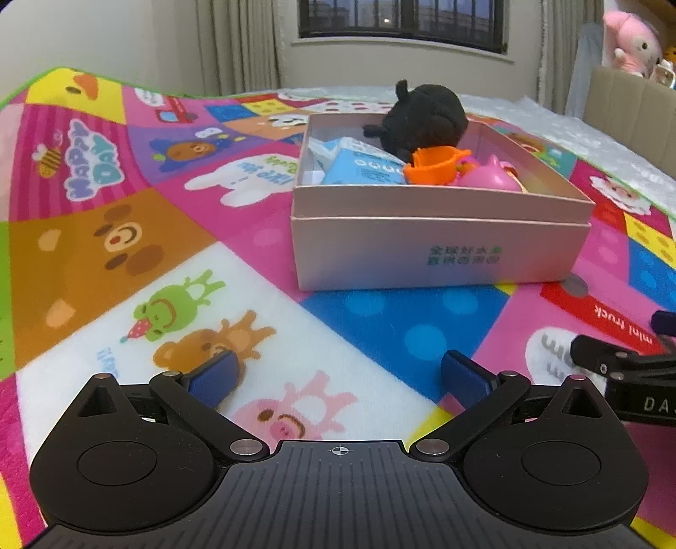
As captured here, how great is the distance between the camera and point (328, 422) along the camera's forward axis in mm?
125

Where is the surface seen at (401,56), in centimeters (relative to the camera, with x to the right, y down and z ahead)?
(38.0, -137.1, 157.5)

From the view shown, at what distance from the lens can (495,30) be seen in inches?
56.08

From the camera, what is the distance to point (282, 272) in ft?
0.660

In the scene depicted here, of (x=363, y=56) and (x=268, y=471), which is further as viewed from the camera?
(x=363, y=56)

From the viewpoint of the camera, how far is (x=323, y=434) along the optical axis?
0.120m

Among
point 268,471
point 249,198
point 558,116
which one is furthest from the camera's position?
point 558,116

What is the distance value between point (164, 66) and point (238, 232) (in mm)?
1448

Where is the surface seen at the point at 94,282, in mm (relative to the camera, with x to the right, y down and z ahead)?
(-197, 3, 197)

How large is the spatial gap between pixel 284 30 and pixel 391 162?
75.76 inches

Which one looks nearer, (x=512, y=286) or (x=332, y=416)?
(x=332, y=416)

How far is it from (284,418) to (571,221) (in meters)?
0.201

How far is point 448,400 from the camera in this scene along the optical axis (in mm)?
130

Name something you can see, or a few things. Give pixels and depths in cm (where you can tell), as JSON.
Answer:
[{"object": "black plush toy", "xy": [427, 116], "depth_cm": 22.9}, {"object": "blue packet", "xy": [363, 169], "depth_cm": 20.5}, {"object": "pink toy", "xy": [486, 178], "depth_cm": 18.2}, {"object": "orange cup", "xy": [435, 165]}, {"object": "pink cardboard box", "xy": [440, 254], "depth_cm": 17.2}]

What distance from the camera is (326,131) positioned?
29.6 cm

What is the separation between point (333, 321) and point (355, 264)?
34 millimetres

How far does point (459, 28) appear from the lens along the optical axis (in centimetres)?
145.6

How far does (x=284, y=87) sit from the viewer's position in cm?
164.2
